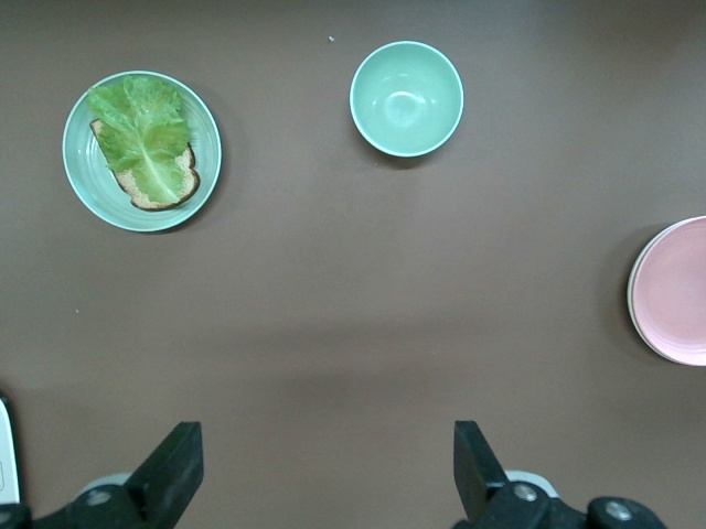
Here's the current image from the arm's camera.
- How much distance separates the camera from the spot at pixel (513, 431)?
1) 42.1 inches
2) 23.1 inches
- 2) 23.1 inches
- What is the distance between the camera and the spot at pixel (110, 449)?
1) 14.3 inches
2) 23.2 inches
- 2) 23.2 inches
- What's the depth of the spot at pixel (237, 304) in this frame?
1) 22.6 inches
2) 46.6 inches
- 1) 22.6 inches
- I'd like to know the distance between the spot at pixel (276, 289) and the spot at pixel (513, 431).
1) 29.8 inches
2) 21.1 inches
3) 15.0 inches
- 3) 15.0 inches
- I'd like the distance from the camera to the spot at pixel (416, 58).
1) 44.2 inches
2) 9.5 inches
3) 20.5 inches
4) 4.4 inches
- 3) 20.5 inches
- How far back from the lens is the spot at pixel (246, 89)?
1) 21.9 inches
2) 48.1 inches
3) 105.6 inches
4) 232.0 inches
- 1) 21.9 inches
